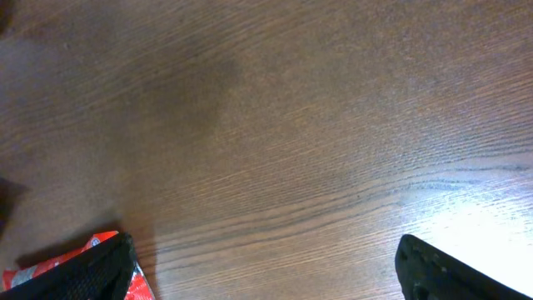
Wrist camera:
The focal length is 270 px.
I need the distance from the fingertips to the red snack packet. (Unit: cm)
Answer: 33.2 cm
